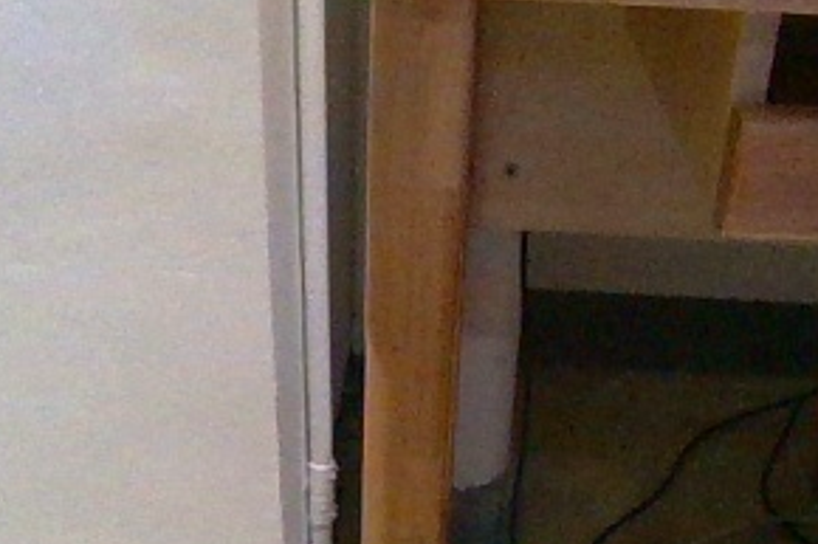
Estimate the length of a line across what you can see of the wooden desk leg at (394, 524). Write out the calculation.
True size ≈ 4.0 cm
Edge pixels: (365, 523), (447, 526)
Size in the image = √((447 − 365)² + (526 − 523)²) = 82 px
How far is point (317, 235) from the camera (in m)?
0.827
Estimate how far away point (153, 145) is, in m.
0.741
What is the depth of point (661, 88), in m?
0.444
